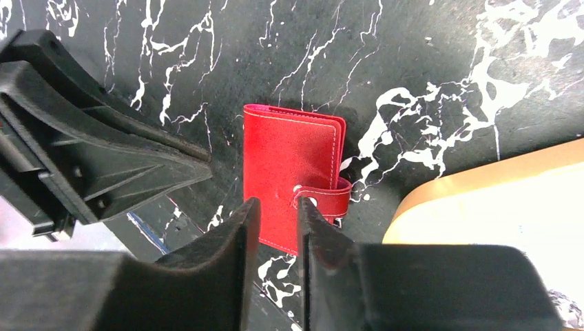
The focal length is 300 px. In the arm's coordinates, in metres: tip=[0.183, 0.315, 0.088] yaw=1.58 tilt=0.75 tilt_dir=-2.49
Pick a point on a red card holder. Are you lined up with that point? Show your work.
Red card holder: pixel (293, 138)
Spot straight below the gripper: (318, 175)
Offset right in the image ≈ -0.018 m
Offset up in the image ≈ 0.023 m
Image right, in the arm's axes = (cos(yaw), sin(yaw)) = (cos(1.58), sin(1.58)) = (-0.009, 1.000)
Image up, in the arm's axes = (-sin(yaw), cos(yaw)) = (-1.000, -0.009)
Move = offset right * image right + offset up * image up = -0.018 * (-0.009, 1.000) + 0.023 * (-1.000, -0.009) = (-0.023, -0.018) m
Target = tip + move = (0.183, 0.315) + (-0.023, -0.018) = (0.160, 0.297) m
Length of the move = sqrt((-0.023)^2 + (-0.018)^2) = 0.029 m
Lined up (within 0.02 m)? 0.029 >= 0.02, so no
